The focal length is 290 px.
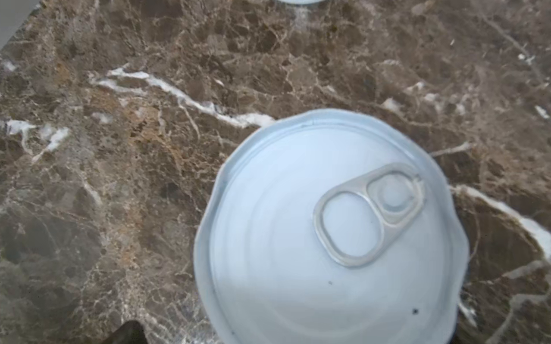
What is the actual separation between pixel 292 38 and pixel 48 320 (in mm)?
193

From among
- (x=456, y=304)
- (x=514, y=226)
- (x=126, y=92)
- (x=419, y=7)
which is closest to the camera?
(x=456, y=304)

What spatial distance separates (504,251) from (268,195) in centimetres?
11.5

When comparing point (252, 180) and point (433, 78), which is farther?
point (433, 78)

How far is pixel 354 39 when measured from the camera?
157 mm

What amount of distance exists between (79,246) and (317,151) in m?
0.15

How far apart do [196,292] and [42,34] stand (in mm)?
185

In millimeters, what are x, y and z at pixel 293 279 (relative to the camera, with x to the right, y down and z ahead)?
(5, 28, 80)

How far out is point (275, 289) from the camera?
0.264ft

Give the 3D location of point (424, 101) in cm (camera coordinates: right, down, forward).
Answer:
(7.6, -3.3, 14.4)

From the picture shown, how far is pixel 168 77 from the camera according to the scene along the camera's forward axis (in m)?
0.17

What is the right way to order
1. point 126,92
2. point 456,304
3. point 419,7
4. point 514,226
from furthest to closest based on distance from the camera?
point 126,92
point 419,7
point 514,226
point 456,304

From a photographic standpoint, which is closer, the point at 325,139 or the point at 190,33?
the point at 325,139

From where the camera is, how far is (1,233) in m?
0.17

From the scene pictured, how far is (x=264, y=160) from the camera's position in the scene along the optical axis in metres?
0.09

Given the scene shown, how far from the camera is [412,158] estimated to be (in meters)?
0.08

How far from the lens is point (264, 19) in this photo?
169mm

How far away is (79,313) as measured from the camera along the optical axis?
0.15m

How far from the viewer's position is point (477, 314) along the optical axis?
122 millimetres

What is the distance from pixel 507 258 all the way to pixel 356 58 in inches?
4.52

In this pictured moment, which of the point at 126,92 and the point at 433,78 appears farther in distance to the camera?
the point at 126,92

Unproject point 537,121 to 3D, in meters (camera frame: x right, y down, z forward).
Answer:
(0.125, -0.023, 0.133)
